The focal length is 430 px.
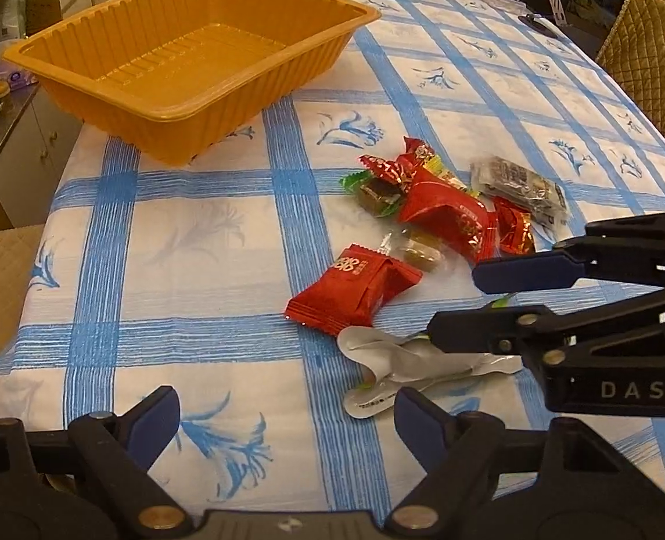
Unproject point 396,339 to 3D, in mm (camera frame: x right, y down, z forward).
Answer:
(31, 33, 204)

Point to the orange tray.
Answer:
(196, 112)

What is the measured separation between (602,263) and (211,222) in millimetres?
218

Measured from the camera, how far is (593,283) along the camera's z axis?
29.0 centimetres

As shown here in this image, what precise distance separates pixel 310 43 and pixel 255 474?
0.28m

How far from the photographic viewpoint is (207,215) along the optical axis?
25.9 cm

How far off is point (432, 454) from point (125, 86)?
1.233 feet

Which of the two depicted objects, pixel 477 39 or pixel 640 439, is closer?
pixel 640 439

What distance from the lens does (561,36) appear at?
0.70 metres

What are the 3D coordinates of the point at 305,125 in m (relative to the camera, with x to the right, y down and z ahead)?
(-0.020, -0.114, 0.328)

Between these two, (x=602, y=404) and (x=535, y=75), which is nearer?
(x=602, y=404)

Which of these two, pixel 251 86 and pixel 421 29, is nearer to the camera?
pixel 251 86

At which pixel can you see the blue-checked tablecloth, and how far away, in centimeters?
(196, 245), 24.5 centimeters

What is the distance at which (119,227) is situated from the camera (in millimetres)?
243

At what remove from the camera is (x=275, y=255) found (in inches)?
9.84

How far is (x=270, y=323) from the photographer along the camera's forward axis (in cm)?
22.3

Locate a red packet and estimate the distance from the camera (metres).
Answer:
[352,292], 0.214 metres

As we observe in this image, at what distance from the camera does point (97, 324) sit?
0.668 feet

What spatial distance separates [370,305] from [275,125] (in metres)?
0.18

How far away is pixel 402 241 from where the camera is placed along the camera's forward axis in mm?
264

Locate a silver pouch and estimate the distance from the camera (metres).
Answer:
(392, 361), 0.202 metres
